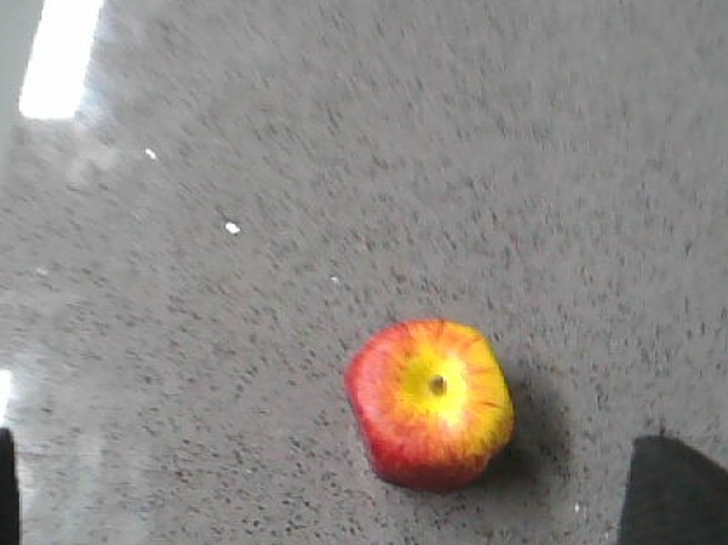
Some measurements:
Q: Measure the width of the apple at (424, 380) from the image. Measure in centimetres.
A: Around 5.8 cm.
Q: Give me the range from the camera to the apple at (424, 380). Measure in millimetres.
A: Around 334 mm.
